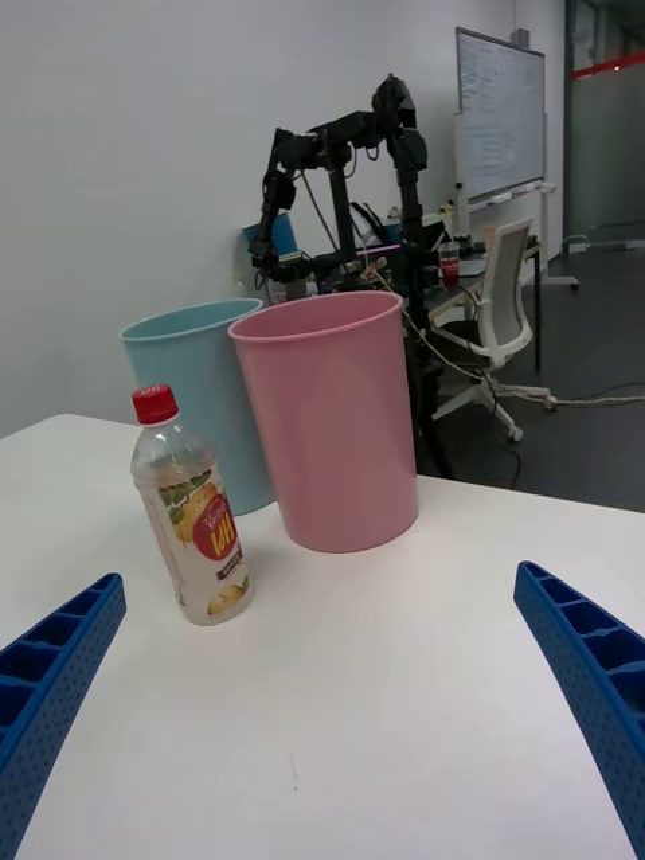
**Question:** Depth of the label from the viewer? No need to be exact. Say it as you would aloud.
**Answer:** Forty-two centimetres.

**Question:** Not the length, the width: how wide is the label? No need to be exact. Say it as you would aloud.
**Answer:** Six centimetres.

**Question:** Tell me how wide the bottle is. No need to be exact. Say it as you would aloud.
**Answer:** Six centimetres.

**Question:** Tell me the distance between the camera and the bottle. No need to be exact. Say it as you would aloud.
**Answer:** Forty-one centimetres.

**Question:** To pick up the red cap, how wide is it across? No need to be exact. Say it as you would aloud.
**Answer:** Three centimetres.

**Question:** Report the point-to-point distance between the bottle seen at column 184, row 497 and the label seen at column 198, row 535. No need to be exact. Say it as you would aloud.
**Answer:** Four centimetres.

